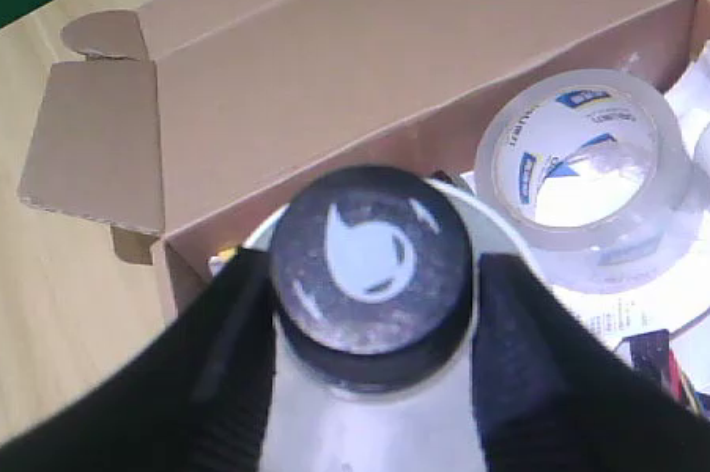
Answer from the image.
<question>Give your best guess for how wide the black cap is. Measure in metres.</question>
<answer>0.028 meters.</answer>
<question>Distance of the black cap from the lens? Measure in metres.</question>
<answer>0.108 meters.</answer>
